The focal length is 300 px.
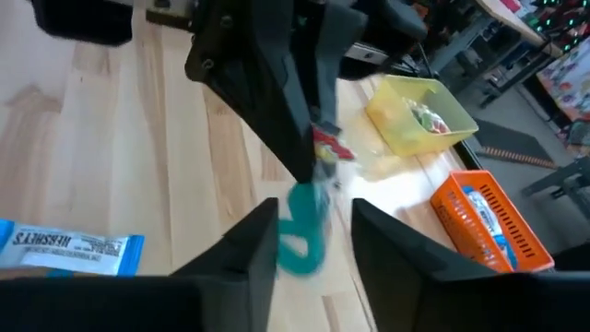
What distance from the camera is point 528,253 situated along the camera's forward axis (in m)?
0.42

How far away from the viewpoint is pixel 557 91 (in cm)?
390.9

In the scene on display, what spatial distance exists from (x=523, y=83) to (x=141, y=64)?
208.23 inches

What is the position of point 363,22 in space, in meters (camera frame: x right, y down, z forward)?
(0.033, -0.068, 0.144)

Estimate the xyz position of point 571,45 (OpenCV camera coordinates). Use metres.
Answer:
(2.818, -1.210, 3.036)

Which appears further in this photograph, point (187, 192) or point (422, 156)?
point (422, 156)

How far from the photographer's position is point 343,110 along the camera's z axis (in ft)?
1.61

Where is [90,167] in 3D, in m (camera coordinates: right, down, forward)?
(-0.174, 0.002, 0.255)

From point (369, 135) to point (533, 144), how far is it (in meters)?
3.92

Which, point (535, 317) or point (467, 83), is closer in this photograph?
point (535, 317)

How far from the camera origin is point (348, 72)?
21.1 cm

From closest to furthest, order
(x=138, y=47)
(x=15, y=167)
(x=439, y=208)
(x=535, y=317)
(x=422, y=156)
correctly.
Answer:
1. (x=535, y=317)
2. (x=15, y=167)
3. (x=138, y=47)
4. (x=439, y=208)
5. (x=422, y=156)

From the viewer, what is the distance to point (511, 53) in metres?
2.90

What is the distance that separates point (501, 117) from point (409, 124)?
147.30 inches

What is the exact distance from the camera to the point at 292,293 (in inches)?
10.77

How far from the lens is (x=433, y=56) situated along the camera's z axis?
294.6 cm

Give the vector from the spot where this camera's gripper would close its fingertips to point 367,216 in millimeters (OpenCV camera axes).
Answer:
(11, -3, -19)

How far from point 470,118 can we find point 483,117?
312.4 cm

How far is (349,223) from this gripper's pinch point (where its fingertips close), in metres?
0.26

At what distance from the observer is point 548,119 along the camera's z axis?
3970 millimetres

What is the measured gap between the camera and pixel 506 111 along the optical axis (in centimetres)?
366.9

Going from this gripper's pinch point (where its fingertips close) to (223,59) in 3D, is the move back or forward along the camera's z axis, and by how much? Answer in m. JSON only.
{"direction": "forward", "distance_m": 0.027}

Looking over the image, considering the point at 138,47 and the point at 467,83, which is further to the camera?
the point at 467,83

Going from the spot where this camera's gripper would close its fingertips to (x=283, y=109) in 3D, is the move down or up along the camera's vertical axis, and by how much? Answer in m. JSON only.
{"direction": "up", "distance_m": 0.041}

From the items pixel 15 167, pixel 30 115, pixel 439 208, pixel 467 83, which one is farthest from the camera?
pixel 467 83

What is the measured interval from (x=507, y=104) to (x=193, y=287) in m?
4.77

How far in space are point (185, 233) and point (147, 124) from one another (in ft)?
0.41
